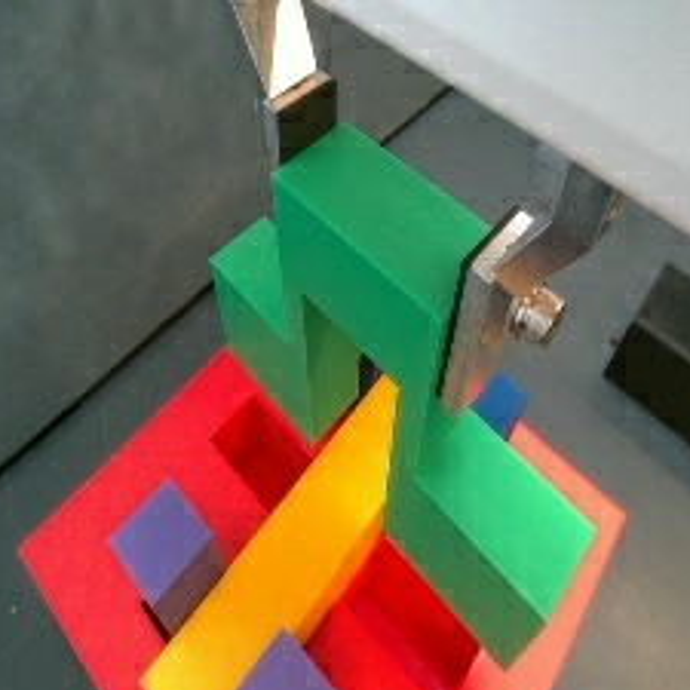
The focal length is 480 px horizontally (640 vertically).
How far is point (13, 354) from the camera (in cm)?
31.9
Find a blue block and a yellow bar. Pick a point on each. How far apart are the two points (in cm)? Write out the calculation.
Blue block: at (167, 550), depth ≈ 19.0 cm
Yellow bar: at (299, 562), depth ≈ 21.6 cm
Offset across the image ≈ 5.1 cm
Depth offset = 21.6 − 19.0 = 2.6 cm
Distance = √(offset across the image² + depth offset²) = √(5.1² + 2.6²) = 5.7 cm
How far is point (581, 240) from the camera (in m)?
0.09
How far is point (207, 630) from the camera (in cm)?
20.0
